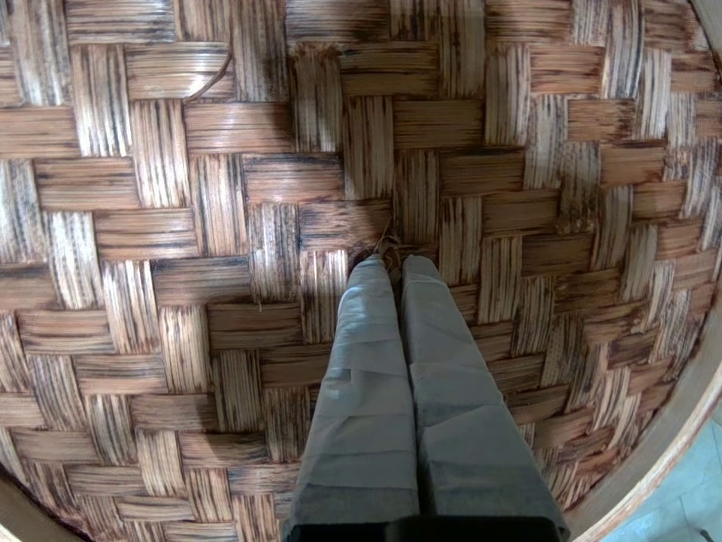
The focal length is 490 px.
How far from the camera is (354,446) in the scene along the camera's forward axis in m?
0.073

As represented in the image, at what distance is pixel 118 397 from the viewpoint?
13.3 centimetres

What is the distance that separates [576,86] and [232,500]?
15.5 centimetres

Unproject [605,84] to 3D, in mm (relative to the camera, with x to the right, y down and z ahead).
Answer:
(65, -50, 130)

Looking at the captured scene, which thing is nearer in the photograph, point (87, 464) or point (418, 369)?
point (418, 369)

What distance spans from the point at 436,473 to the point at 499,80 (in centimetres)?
9.7

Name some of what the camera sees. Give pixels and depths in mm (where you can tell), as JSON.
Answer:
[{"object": "lid", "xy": [171, 226]}, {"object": "small central knot", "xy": [388, 242], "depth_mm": 129}]

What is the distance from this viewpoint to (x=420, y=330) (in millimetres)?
97

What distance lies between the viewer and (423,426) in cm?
7.6

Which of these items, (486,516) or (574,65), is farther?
(574,65)

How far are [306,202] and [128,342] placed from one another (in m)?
0.061

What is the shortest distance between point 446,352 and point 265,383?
0.065 m

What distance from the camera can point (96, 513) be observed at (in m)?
0.143

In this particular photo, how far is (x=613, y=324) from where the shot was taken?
0.504ft

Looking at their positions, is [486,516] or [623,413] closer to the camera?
[486,516]

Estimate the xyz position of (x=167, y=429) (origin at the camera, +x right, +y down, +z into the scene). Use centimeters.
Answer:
(-5.6, 4.6, 13.7)

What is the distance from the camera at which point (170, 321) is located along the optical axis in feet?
0.419

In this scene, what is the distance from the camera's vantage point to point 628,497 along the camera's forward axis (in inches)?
6.67
